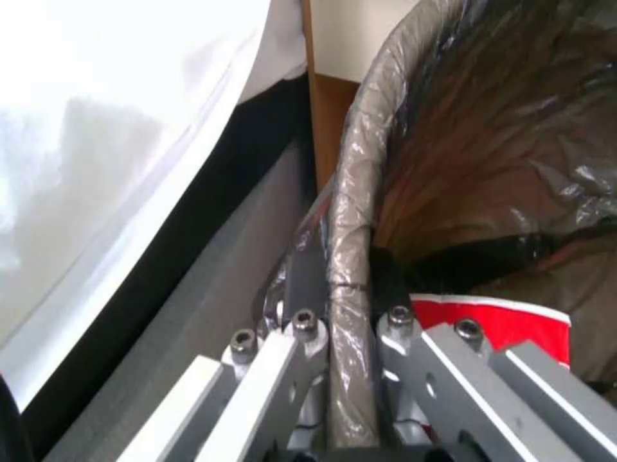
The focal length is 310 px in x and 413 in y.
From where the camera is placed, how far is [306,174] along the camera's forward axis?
26.19 inches

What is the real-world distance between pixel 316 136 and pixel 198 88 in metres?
0.352

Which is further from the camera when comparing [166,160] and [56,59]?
[166,160]

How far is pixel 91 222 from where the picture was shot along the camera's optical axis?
0.780ft

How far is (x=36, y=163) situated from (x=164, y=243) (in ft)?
0.512

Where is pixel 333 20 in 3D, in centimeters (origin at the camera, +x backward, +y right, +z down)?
(-46.3, 4.1, -23.8)

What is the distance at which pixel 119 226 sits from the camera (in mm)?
255

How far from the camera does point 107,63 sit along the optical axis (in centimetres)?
22.4

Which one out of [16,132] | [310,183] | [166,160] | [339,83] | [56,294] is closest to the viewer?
[16,132]

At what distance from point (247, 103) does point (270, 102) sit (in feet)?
0.196

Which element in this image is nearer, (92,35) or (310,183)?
(92,35)

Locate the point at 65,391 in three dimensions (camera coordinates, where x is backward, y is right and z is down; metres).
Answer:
(-0.293, -0.226, 0.112)

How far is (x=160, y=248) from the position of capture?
0.352m

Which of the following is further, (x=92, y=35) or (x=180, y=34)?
(x=180, y=34)

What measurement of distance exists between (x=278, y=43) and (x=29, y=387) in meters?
0.411

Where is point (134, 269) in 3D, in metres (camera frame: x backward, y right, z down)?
(-0.327, -0.179, 0.028)

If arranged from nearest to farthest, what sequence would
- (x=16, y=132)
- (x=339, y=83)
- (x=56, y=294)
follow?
(x=16, y=132), (x=56, y=294), (x=339, y=83)

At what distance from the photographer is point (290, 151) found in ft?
1.954

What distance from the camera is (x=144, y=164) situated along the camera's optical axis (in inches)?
10.10

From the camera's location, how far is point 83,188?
22.9 centimetres

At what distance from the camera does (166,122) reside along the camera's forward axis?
0.260 metres

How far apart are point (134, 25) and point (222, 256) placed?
0.854 feet

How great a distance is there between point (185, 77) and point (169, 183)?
0.070 metres
